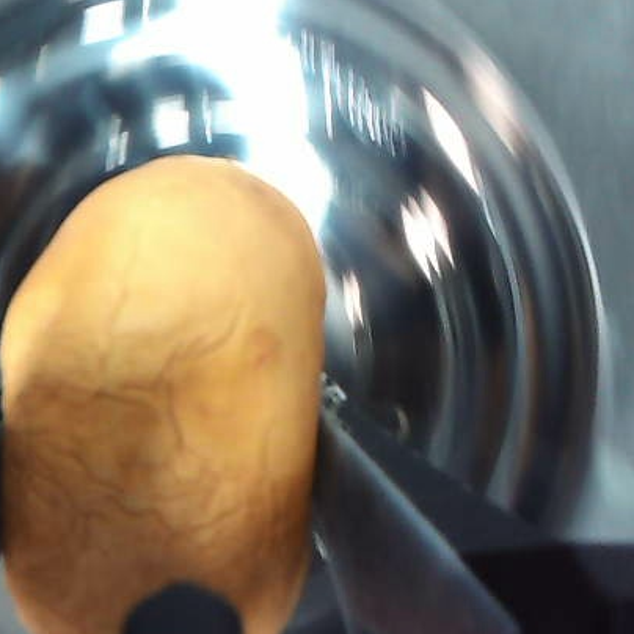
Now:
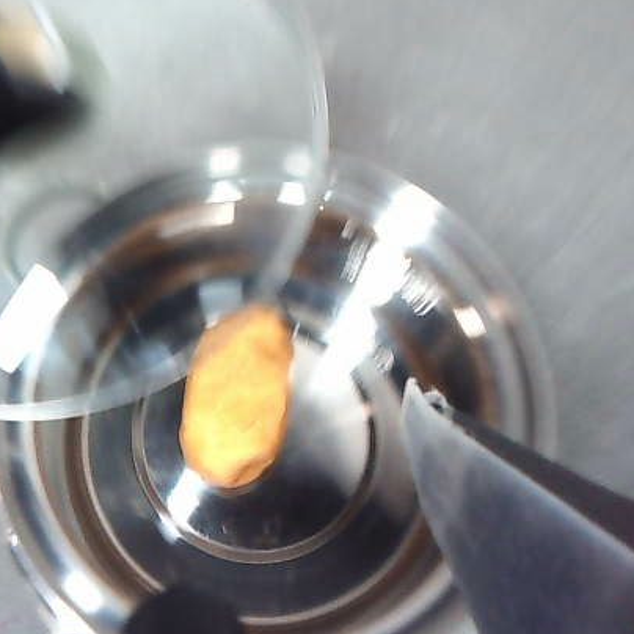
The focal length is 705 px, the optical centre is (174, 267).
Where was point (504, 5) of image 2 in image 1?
out of view
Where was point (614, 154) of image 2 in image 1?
out of view
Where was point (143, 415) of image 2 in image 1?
hidden
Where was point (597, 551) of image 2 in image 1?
on the gripper
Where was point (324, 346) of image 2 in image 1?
hidden
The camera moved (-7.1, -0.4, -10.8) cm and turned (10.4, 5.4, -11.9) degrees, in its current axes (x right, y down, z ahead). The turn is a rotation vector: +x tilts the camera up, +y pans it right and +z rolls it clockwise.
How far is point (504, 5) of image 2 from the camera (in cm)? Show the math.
Match in image 1: out of view, so can't triangulate
Depth by eye ≈ 53.1 cm
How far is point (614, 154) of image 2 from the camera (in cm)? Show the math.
Match in image 1: out of view, so can't triangulate
Depth by eye ≈ 47.7 cm
